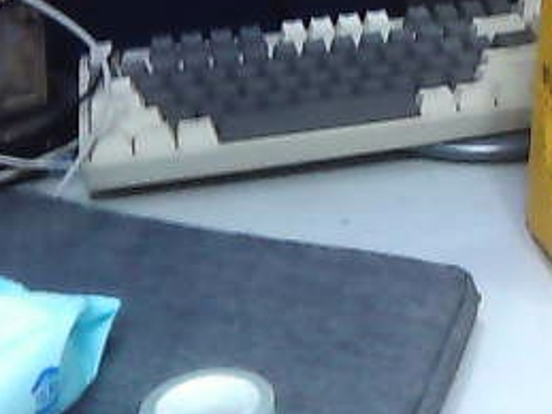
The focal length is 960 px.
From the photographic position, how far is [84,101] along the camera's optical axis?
0.595 metres

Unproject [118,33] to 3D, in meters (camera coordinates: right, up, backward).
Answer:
(-0.104, 0.116, -0.676)

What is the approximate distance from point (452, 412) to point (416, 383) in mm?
28

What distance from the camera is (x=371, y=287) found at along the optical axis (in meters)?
0.424

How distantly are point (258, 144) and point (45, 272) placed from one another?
15.3cm

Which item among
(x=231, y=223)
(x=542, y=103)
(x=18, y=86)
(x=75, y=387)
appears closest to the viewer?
(x=75, y=387)

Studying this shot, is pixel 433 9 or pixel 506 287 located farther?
pixel 433 9

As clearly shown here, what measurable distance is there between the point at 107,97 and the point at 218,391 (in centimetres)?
29.5

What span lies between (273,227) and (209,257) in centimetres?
7.6

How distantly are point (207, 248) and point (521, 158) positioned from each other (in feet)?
0.701

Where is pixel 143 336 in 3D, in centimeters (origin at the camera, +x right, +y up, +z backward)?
(-5.4, -5.4, -40.6)

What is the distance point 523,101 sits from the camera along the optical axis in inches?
22.36

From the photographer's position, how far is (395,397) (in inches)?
14.00

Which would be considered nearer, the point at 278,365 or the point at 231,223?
the point at 278,365

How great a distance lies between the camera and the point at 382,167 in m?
0.583

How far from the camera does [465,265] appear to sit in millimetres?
475

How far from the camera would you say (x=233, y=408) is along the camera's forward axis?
1.119 feet

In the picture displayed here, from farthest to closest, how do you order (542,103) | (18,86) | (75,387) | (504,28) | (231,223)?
1. (504,28)
2. (18,86)
3. (231,223)
4. (542,103)
5. (75,387)

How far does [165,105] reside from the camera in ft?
1.938

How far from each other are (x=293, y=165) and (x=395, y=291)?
18.9 centimetres

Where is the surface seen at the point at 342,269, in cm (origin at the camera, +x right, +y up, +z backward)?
(3.0, -2.8, -43.7)

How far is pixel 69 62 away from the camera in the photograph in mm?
632
